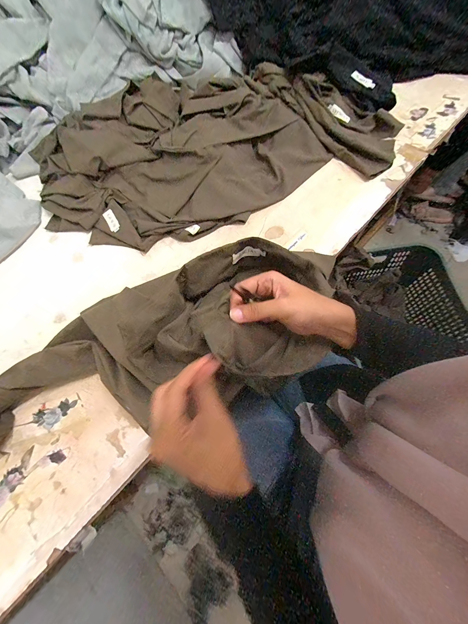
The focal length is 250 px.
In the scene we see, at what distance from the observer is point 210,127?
53.1cm

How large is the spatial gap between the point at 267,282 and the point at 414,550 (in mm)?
238

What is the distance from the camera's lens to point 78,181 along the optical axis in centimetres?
51.8

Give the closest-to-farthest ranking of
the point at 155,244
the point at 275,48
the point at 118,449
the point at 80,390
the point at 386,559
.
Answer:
the point at 386,559
the point at 118,449
the point at 80,390
the point at 155,244
the point at 275,48

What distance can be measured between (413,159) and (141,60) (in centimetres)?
67.9

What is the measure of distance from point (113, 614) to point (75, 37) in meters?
1.336

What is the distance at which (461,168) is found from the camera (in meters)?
1.220

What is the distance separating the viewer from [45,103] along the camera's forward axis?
0.572m

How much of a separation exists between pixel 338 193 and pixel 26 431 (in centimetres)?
67.1

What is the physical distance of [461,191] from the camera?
4.339ft

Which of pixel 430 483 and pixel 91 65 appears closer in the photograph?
pixel 430 483

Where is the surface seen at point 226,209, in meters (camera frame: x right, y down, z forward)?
(-0.015, -0.201, 0.482)

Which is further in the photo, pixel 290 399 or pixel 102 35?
pixel 102 35

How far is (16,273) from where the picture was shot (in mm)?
470

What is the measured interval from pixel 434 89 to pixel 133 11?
72.9cm

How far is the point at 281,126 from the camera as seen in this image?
54.7 cm

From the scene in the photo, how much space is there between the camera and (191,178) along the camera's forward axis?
1.603 ft

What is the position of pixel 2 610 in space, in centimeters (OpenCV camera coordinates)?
(-24.8, 32.1, 26.4)

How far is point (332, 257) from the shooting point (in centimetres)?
43.7

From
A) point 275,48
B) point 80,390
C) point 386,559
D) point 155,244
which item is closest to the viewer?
point 386,559

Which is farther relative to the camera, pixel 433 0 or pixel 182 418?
pixel 433 0

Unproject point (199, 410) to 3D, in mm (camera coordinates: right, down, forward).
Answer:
(-31, 88, 220)

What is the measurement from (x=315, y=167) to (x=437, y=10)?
1.764 ft
